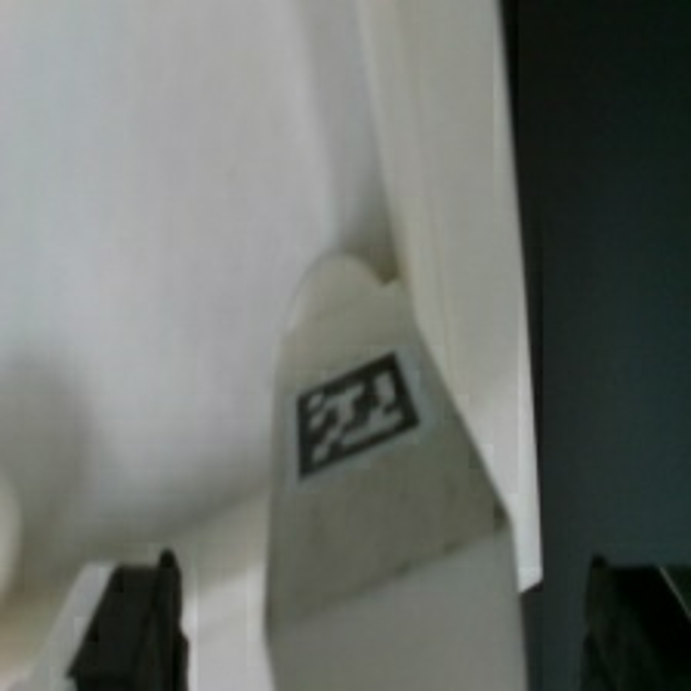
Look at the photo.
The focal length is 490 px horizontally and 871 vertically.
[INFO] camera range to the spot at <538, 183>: 14.7cm.
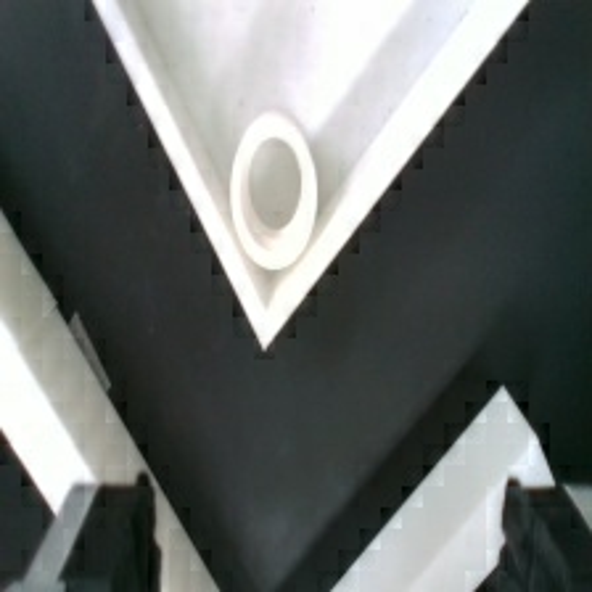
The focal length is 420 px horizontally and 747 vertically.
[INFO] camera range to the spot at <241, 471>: 20.9cm.
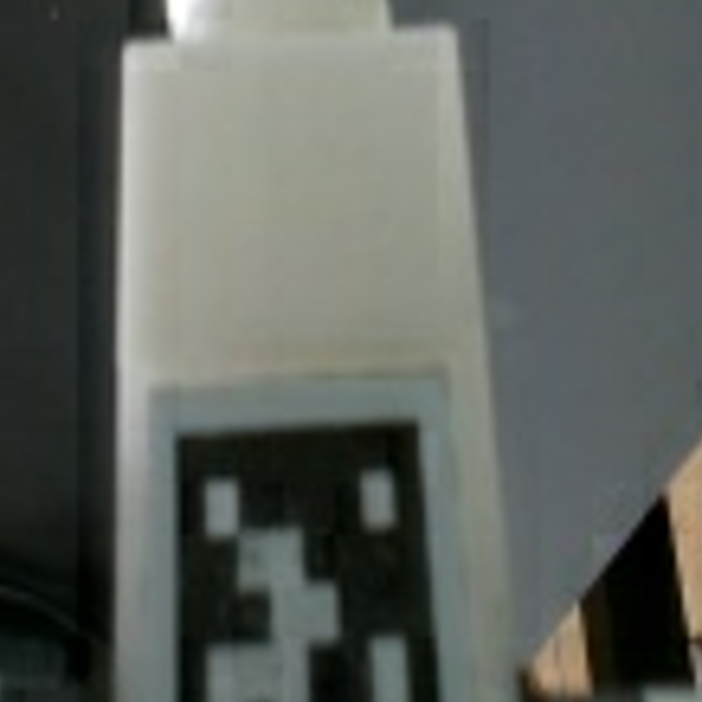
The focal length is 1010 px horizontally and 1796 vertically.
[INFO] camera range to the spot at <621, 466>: 39.4cm.
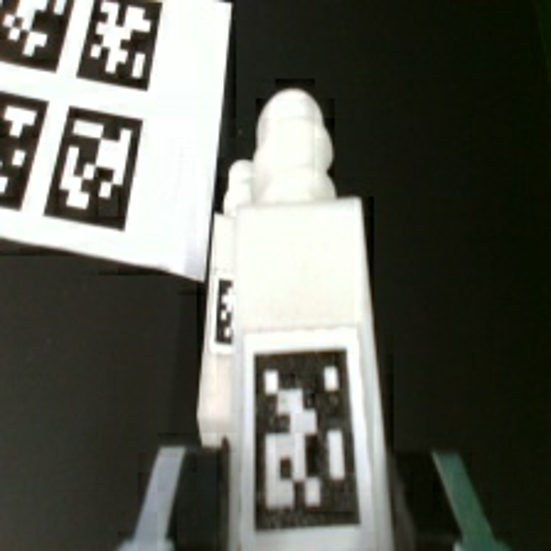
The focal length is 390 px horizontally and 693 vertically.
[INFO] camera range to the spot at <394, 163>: 26.5cm.
